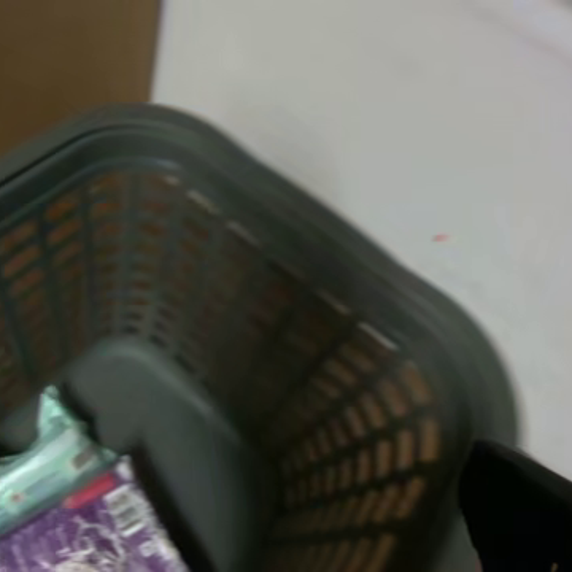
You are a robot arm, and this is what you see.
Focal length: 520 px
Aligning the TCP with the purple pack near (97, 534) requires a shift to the left.
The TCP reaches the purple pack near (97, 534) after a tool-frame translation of 8.1 cm to the left, 24.4 cm down and 17.8 cm forward.
